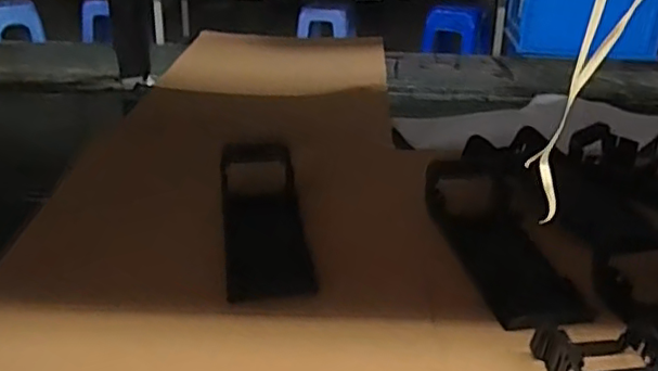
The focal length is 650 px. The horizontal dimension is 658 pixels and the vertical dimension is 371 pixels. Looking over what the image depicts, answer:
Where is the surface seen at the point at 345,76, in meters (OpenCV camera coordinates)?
(0.032, -0.217, 1.300)

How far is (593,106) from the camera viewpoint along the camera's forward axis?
3.515ft

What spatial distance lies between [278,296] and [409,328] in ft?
0.366

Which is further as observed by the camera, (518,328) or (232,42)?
(232,42)

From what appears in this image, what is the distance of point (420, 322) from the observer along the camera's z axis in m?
0.524

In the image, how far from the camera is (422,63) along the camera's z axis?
133.6 cm

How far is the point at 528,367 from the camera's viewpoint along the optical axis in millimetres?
473

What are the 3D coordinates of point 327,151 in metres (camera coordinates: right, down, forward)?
(-0.001, -0.041, 0.791)

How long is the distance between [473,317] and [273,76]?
0.827 m

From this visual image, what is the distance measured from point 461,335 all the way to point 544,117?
611 millimetres

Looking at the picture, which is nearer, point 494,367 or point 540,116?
point 494,367

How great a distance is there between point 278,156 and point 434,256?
21.9 cm

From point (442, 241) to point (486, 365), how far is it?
0.158 metres

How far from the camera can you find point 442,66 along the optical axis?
51.85 inches

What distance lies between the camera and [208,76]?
1179 mm

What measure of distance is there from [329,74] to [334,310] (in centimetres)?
83.3

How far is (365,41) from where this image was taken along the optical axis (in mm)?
1331

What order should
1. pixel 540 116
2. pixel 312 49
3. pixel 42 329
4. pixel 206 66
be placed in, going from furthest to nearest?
1. pixel 312 49
2. pixel 206 66
3. pixel 540 116
4. pixel 42 329

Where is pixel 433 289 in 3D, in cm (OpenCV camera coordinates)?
(8.9, 8.8, 55.8)

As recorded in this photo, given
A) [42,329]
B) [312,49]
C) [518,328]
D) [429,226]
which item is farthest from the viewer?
[312,49]

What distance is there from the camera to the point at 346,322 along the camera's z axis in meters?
0.519

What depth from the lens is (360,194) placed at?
68.7 centimetres

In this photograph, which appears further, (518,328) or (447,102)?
(447,102)
